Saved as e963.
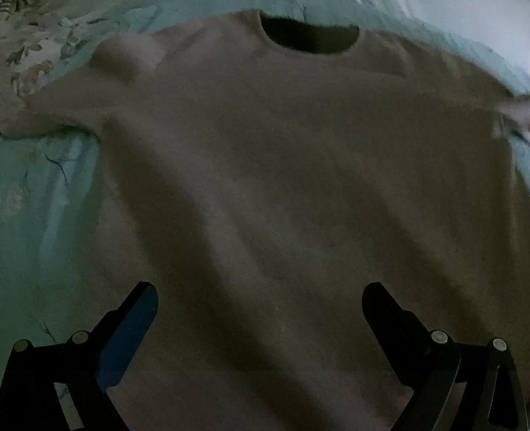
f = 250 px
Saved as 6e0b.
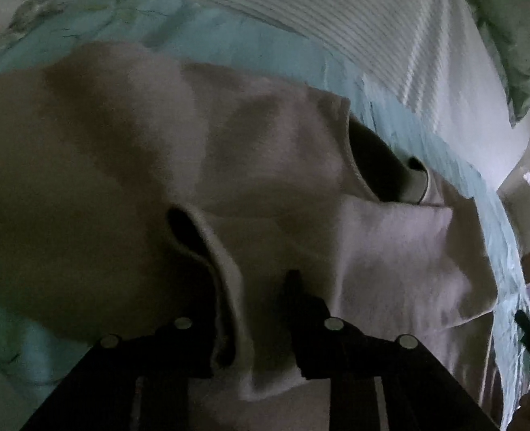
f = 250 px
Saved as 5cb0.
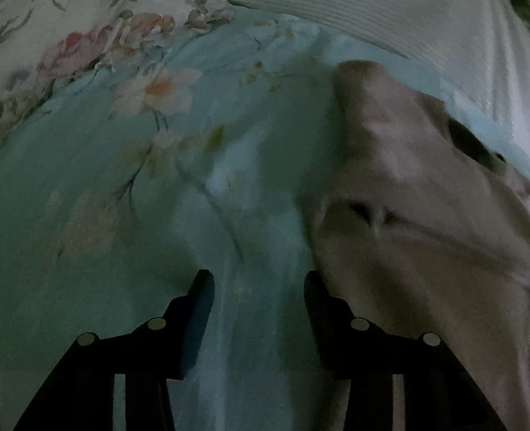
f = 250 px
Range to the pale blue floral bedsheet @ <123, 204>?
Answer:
About 0.143 m
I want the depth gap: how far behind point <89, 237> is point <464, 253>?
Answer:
About 0.025 m
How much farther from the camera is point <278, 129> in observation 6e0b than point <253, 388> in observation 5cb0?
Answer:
0.078 m
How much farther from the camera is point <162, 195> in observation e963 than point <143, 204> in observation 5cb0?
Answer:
0.027 m
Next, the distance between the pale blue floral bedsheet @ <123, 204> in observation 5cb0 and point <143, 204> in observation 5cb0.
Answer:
About 0.014 m
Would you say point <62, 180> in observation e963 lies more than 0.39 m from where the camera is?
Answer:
No
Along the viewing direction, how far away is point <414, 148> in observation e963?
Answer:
About 0.206 m
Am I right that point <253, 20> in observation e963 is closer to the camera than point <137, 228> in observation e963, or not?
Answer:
No
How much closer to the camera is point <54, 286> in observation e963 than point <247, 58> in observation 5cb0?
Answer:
0.099 m
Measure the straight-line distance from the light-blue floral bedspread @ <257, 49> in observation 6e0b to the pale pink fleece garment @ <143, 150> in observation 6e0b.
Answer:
About 0.182 m
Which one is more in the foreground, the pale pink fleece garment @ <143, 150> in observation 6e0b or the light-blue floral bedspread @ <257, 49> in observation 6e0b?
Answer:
The pale pink fleece garment
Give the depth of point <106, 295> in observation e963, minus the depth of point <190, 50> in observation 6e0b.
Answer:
-0.031 m
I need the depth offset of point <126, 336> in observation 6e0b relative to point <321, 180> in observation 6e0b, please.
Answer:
About -0.096 m
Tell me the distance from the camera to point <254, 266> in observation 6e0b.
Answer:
About 0.122 m
